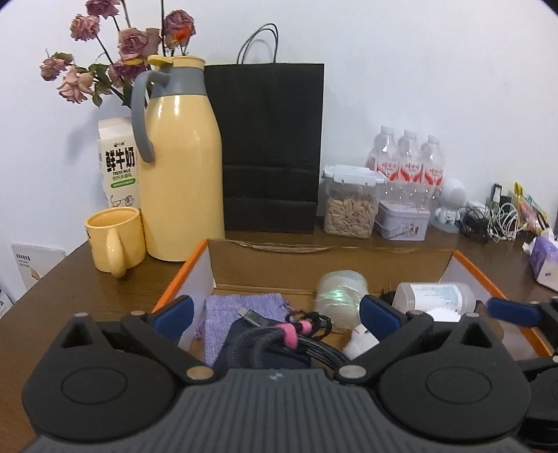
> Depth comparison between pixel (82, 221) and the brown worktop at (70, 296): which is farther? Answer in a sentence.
I'd go with pixel (82, 221).
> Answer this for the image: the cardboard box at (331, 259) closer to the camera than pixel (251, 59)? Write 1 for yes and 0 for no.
1
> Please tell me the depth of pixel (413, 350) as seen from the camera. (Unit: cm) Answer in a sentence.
The depth is 7.3 cm.
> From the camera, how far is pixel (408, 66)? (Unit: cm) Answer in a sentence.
Its depth is about 46.5 cm.
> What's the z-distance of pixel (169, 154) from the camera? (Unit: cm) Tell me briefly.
Approximately 32.0 cm.
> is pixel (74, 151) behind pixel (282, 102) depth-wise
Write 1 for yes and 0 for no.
1
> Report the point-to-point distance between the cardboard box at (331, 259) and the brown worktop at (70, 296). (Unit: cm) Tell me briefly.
Approximately 35.6 cm.
